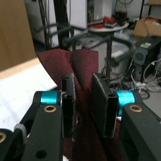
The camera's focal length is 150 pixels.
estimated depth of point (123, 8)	3.1m
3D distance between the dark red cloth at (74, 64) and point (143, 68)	1.4m
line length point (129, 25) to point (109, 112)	3.2m
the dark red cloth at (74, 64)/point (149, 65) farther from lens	point (149, 65)
